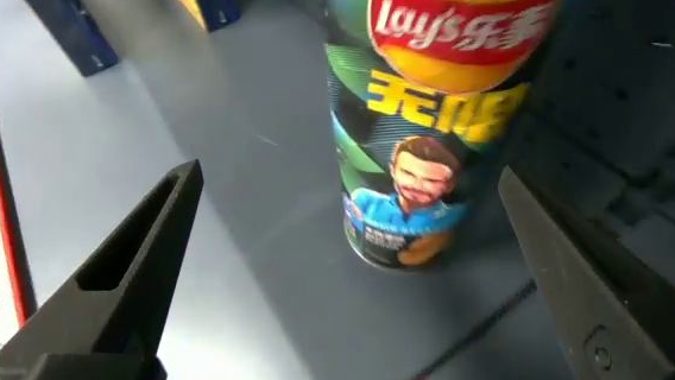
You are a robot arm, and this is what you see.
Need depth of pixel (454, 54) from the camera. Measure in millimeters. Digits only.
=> 98
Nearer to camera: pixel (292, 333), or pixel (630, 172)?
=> pixel (630, 172)
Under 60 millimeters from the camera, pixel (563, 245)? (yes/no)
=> no
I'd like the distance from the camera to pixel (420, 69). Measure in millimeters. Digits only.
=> 105
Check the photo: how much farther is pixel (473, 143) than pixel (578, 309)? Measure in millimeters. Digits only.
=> 46
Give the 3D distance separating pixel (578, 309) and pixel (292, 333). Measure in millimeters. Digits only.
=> 164
